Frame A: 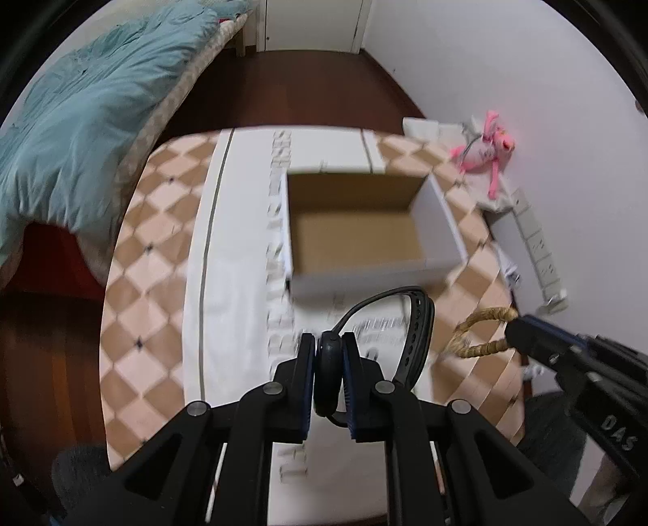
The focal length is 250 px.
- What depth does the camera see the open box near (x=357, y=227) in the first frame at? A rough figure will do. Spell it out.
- Three hundred five millimetres.
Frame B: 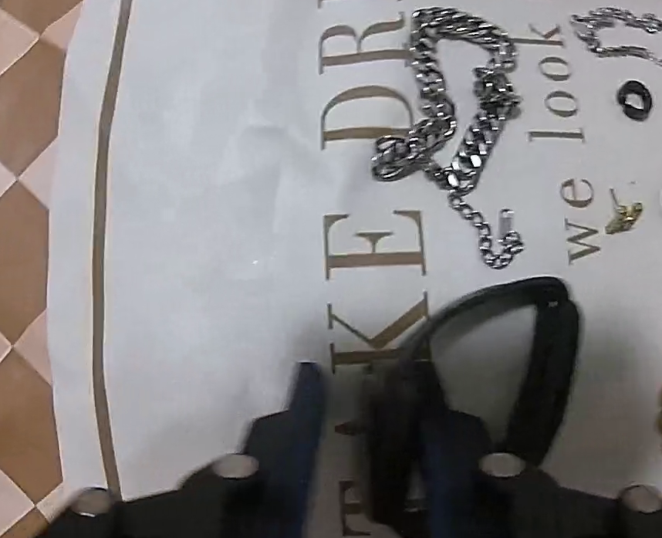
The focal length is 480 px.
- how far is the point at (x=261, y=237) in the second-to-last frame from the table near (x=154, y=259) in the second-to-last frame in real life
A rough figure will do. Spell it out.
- One hundred forty-two millimetres.
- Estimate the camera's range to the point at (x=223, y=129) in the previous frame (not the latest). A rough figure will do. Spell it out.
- Nine hundred eighty-two millimetres.
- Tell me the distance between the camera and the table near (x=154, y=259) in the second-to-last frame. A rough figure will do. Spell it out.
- Two hundred fifty-five millimetres.
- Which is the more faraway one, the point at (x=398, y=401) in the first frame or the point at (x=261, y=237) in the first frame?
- The point at (x=261, y=237) in the first frame.
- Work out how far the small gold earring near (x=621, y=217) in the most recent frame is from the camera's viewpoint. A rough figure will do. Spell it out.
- One hundred twenty-six millimetres.
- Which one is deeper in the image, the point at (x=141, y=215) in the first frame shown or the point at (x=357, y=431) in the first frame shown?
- The point at (x=141, y=215) in the first frame shown.
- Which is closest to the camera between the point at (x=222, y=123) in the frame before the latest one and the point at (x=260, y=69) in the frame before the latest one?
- The point at (x=222, y=123) in the frame before the latest one.
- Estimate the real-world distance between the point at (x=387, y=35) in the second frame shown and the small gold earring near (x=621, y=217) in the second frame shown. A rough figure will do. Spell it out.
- Ninety-four millimetres.
